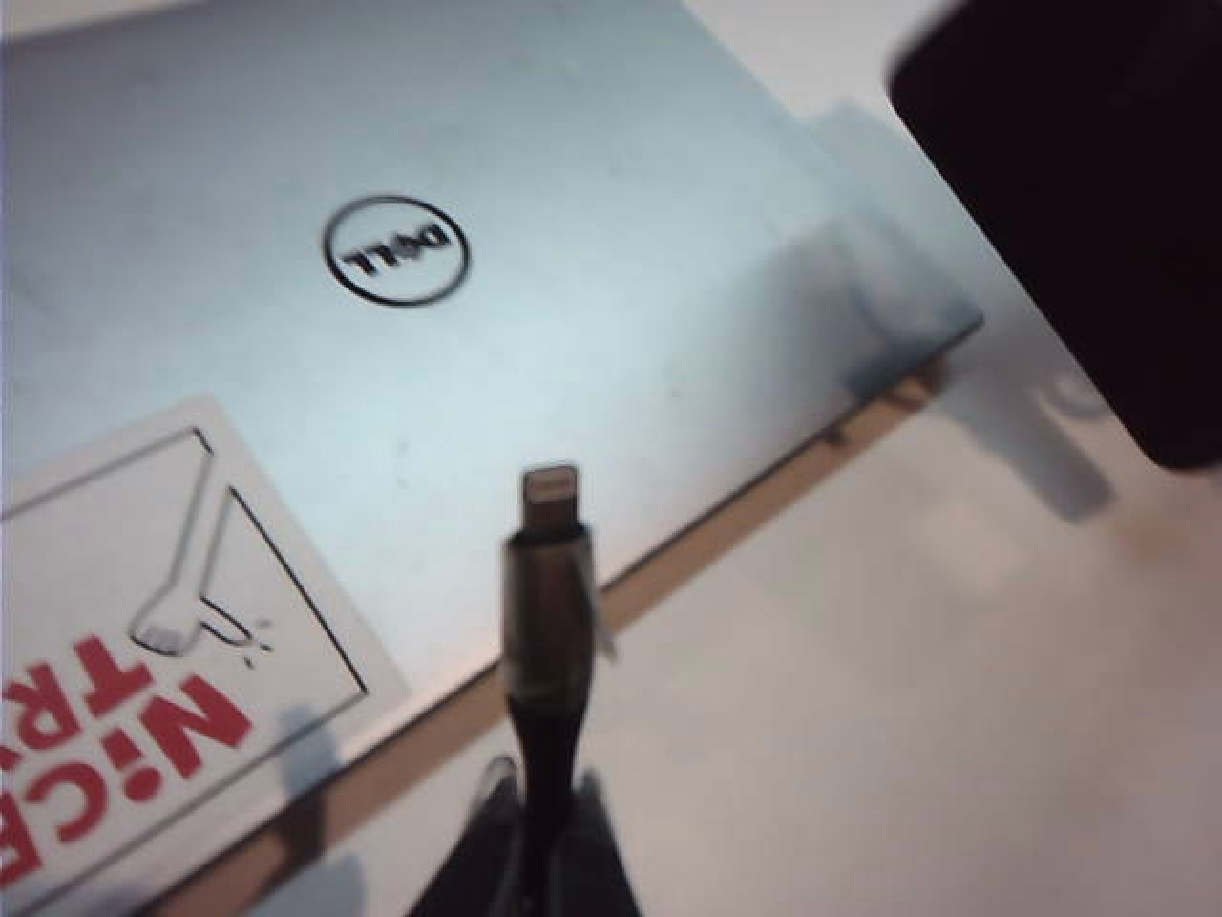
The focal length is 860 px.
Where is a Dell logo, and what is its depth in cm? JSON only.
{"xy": [392, 247], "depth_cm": 24.7}
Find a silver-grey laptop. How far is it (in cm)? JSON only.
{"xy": [451, 243], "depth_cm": 25.4}
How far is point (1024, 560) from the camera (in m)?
0.277
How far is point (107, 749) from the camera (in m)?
0.171
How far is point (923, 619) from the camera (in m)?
0.257
